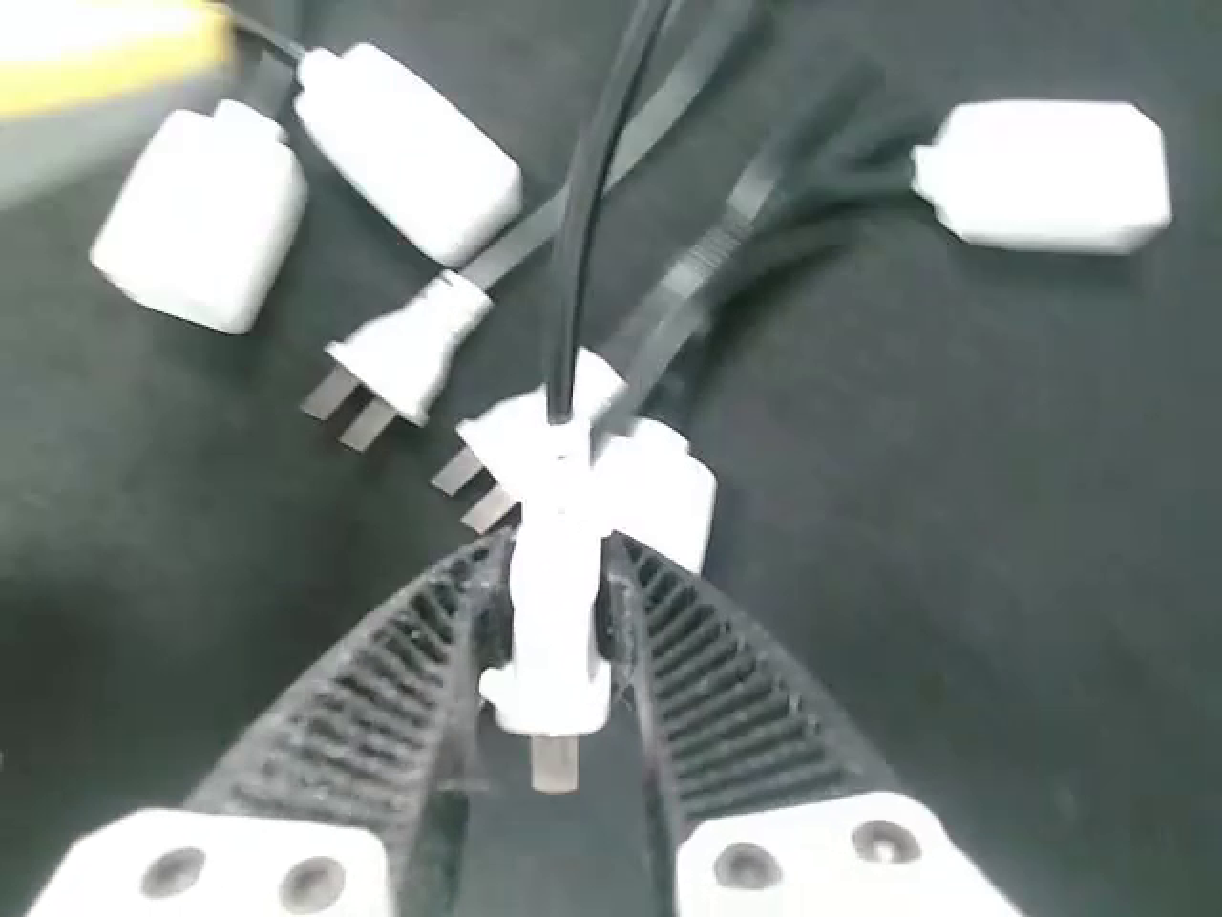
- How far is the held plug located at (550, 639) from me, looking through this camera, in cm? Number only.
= 11.9
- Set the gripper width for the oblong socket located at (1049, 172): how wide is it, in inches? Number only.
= 1.5
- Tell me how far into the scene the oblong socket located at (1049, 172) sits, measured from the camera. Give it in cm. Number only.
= 22.1
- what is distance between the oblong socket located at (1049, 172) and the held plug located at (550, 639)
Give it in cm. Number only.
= 18.5
